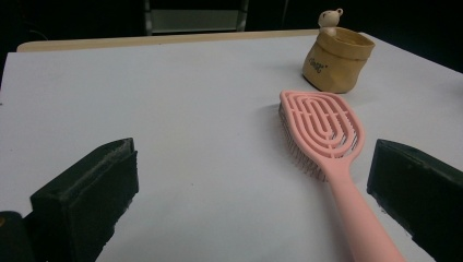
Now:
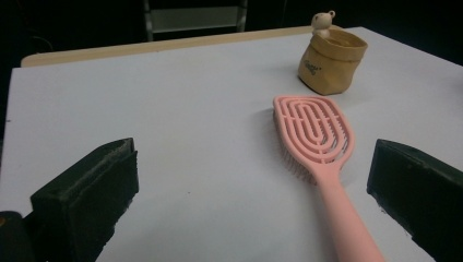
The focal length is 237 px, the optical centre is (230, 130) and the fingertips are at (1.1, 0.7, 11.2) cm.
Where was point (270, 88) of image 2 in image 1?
[274, 86]
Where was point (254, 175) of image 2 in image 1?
[261, 169]
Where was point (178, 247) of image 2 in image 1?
[180, 244]
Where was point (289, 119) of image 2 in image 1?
[298, 113]
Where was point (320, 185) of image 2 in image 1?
[331, 181]
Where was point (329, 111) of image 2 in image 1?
[337, 107]
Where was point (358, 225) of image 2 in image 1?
[373, 221]
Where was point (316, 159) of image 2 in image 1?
[325, 154]
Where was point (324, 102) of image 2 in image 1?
[332, 98]
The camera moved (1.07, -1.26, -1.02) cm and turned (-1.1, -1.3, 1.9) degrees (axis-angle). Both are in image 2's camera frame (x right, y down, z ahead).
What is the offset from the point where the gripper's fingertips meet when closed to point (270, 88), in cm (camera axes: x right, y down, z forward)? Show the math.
Same point in image 1: (274, 86)
Lens distortion: small
With the camera's turn undone = (274, 86) rotated by (1.1, 1.3, -1.9) degrees = (278, 80)
Disparity in x = 278 - 270 = 8 px, too small to triangulate
Depth by eye: about 35.7 cm
Right of the camera = (x - centre x) * depth / focal length = (270 - 230) * 35.7 / 237 = 6.0 cm
Down from the camera = (y - centre y) * depth / focal length = (88 - 130) * 35.7 / 237 = -6.3 cm
From the fingertips = (right, down, depth) - fingertips = (6.0, -6.3, 35.7) - (1.1, 0.7, 11.2) = (4.9, -7.0, 24.5) cm
Would closing now pinch that exact spot? no
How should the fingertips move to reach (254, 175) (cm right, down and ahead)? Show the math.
Same point in image 1: (261, 169)
Lens distortion: small, but the point shifts too little to triangulate reliably
Depth by eye: about 23.0 cm
Right of the camera = (x - centre x) * depth / focal length = (254 - 230) * 23.0 / 237 = 2.3 cm
Down from the camera = (y - centre y) * depth / focal length = (175 - 130) * 23.0 / 237 = 4.4 cm
From the fingertips = (right, down, depth) - fingertips = (2.3, 4.4, 23.0) - (1.1, 0.7, 11.2) = (1.2, 3.7, 11.8) cm
Would closing now pinch that exact spot? no
